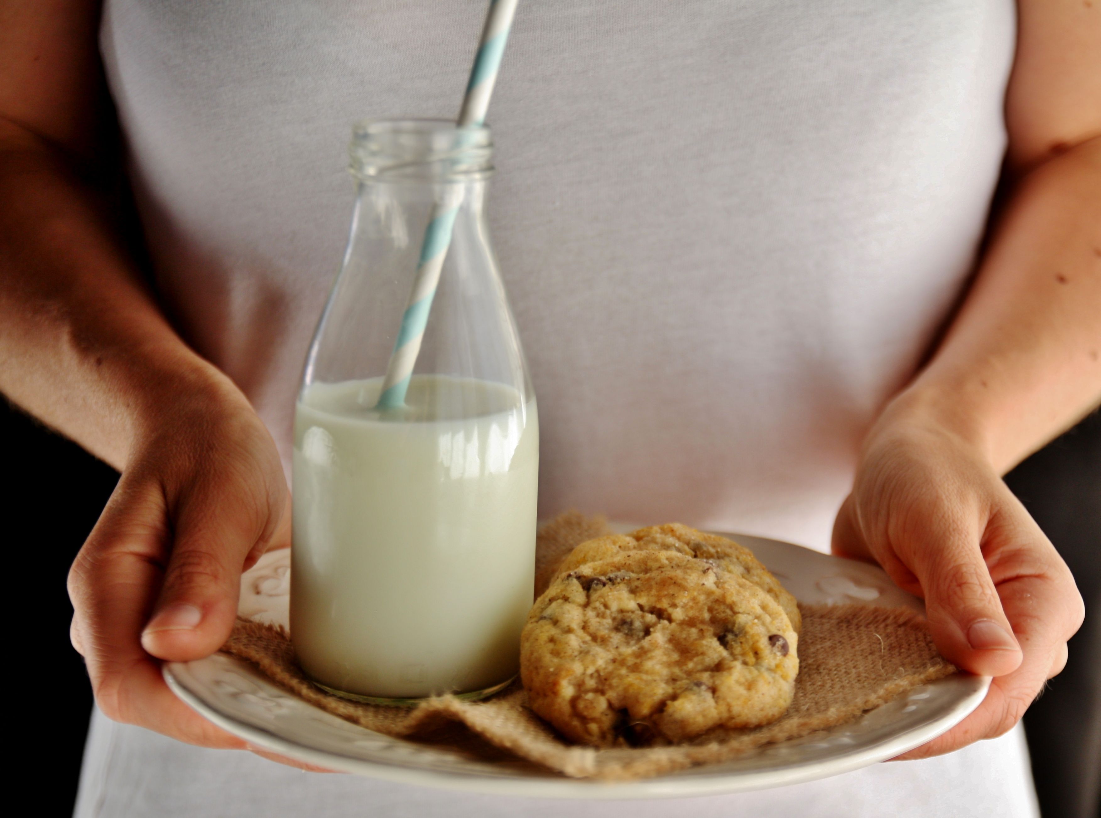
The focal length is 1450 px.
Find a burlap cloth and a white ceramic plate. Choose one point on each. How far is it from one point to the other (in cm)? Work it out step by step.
Burlap cloth: pixel (503, 722), depth ≈ 35.1 cm
White ceramic plate: pixel (521, 778), depth ≈ 32.5 cm
Gap across the image ≈ 0.8 cm
Depth gap = 35.1 - 32.5 = 2.6 cm
Total distance = √(gap across the image² + depth gap²) = √(0.8² + 2.6²) = 2.7 cm
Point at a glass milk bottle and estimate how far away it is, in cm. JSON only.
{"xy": [414, 455], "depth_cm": 36.8}
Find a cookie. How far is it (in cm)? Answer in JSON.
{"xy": [656, 651], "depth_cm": 37.5}
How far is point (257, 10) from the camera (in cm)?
51.4
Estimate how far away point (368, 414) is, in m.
0.370
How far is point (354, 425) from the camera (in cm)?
36.8
